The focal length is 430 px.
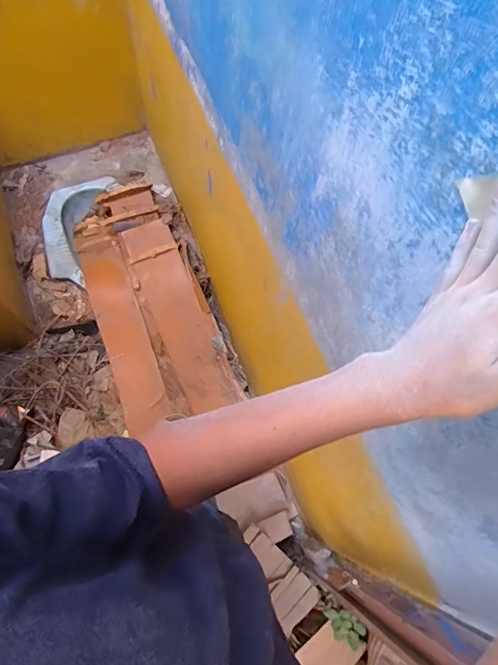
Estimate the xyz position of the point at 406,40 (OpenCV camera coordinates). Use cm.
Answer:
(11.8, -22.0, 31.6)

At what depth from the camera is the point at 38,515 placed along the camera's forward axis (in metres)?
0.255

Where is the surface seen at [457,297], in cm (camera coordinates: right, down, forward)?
(14.1, -2.5, 30.2)

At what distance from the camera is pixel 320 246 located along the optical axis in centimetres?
58.5

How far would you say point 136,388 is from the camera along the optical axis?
4.824 ft

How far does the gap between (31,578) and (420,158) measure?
383 millimetres

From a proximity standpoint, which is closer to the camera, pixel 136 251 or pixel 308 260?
pixel 308 260

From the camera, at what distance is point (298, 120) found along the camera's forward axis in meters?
0.513

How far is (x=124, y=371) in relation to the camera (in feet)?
4.840

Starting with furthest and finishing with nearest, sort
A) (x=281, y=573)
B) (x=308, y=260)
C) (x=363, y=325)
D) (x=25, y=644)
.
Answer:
(x=281, y=573) → (x=308, y=260) → (x=363, y=325) → (x=25, y=644)

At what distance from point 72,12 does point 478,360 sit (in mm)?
1514

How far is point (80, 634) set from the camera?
207 millimetres

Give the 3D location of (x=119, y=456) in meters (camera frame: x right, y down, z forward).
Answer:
(-0.102, 0.095, 0.343)

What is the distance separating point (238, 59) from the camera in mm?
606

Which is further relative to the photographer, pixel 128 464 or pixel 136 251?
pixel 136 251

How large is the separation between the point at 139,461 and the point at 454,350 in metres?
0.242

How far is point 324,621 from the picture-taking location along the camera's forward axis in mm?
1295

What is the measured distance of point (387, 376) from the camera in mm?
308

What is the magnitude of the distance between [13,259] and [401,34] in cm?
150.2

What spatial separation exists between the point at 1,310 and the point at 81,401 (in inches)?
15.24

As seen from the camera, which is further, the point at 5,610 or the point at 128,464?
the point at 128,464

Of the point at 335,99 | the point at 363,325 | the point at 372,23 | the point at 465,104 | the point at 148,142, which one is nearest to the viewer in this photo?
the point at 465,104

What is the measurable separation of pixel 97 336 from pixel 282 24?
48.75 inches
